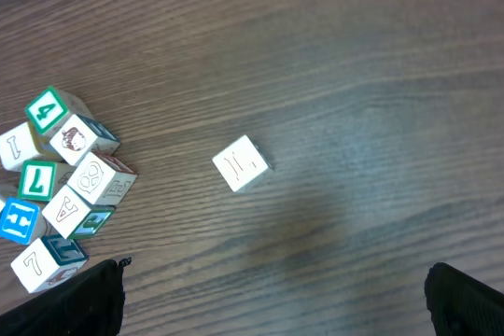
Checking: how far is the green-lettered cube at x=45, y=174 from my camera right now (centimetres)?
23.1
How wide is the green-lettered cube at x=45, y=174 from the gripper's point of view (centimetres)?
3.2
